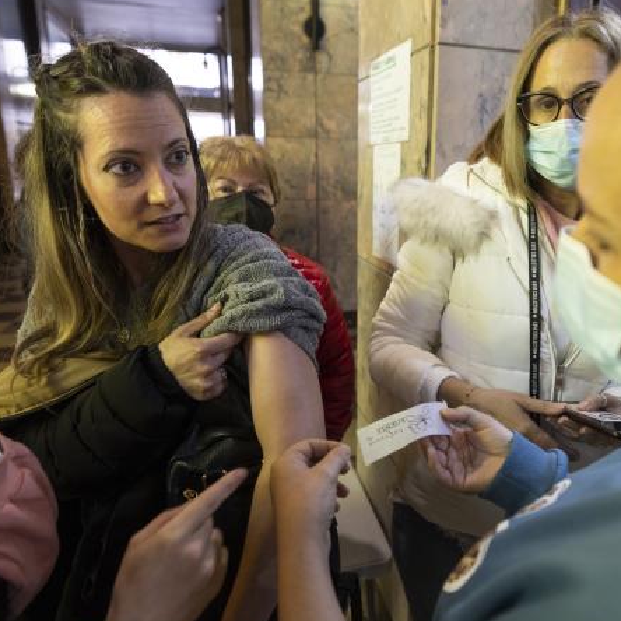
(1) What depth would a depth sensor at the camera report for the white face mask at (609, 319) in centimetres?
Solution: 48.2 centimetres
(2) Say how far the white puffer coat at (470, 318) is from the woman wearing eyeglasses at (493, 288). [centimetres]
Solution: 5.8 centimetres
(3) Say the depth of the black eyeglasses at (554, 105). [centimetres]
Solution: 93.8 centimetres
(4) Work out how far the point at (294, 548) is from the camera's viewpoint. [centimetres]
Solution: 58.4 centimetres
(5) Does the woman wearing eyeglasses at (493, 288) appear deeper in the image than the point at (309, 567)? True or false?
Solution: true
